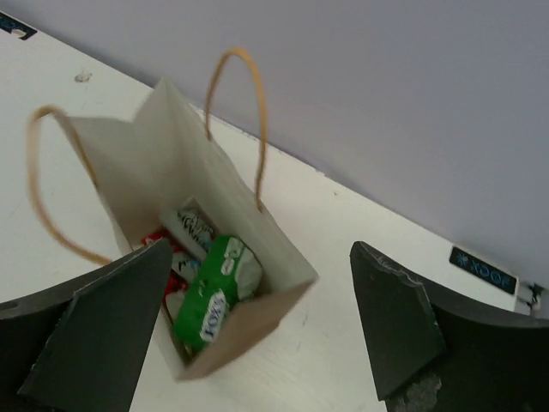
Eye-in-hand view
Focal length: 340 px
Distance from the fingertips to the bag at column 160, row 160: 9.3 inches.
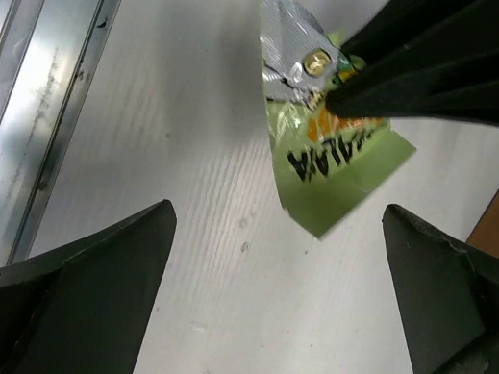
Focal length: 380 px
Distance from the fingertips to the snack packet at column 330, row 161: 1.3 inches.
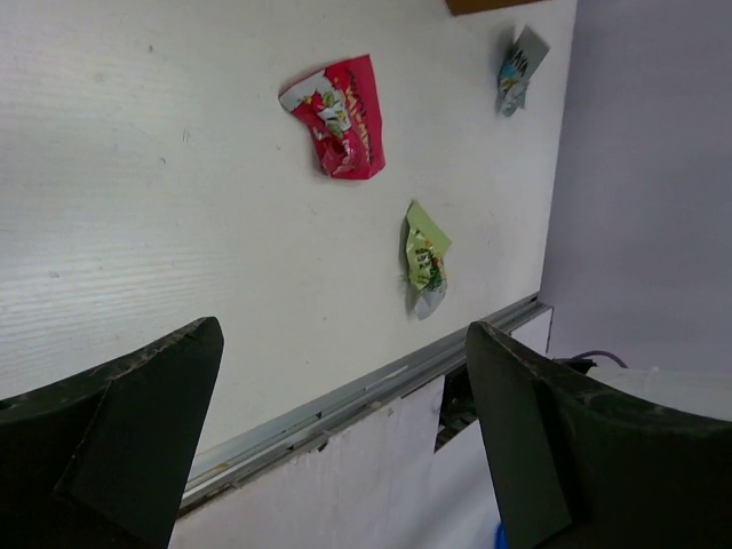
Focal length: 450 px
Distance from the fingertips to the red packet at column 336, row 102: 8.2 inches.
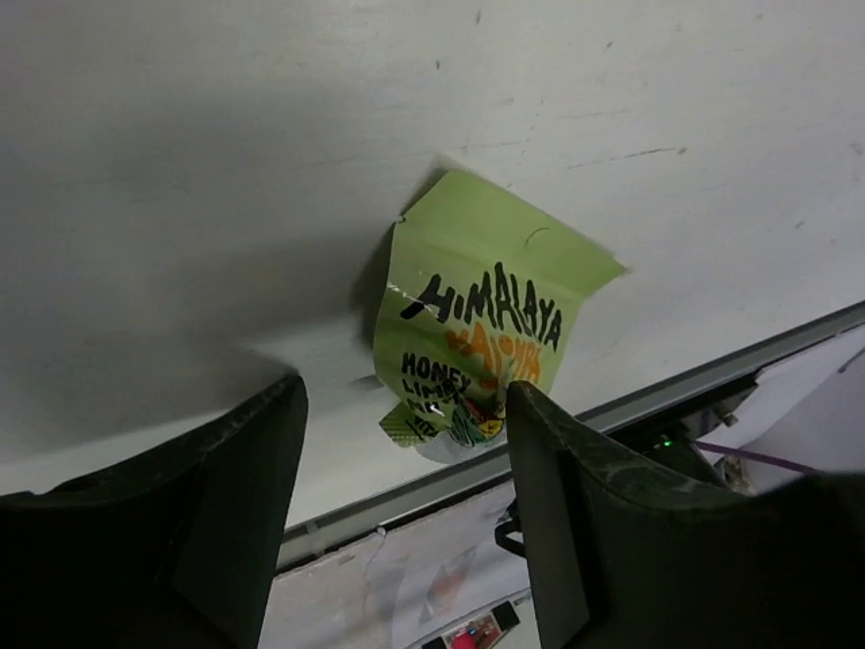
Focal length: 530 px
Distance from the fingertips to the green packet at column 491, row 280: 1.5 inches.
